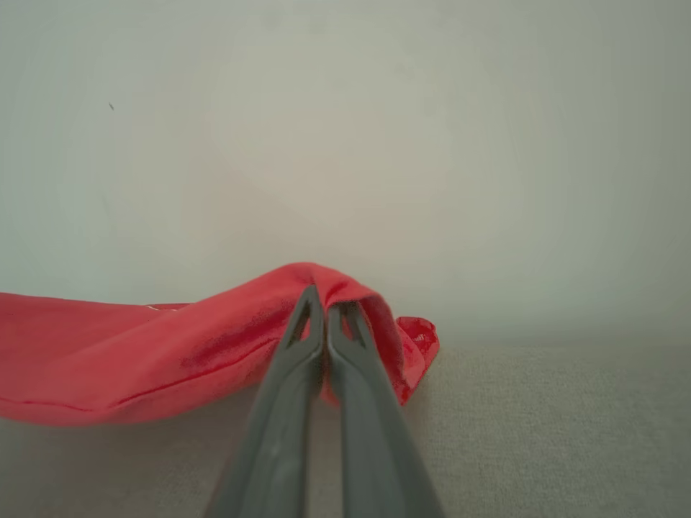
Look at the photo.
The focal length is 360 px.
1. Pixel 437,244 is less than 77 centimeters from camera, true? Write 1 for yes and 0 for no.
1
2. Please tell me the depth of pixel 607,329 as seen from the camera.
40.5 centimeters
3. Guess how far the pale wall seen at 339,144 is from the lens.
39.0 centimeters
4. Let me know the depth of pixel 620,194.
34.6 centimeters
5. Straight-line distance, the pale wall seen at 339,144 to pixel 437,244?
15.7 centimeters
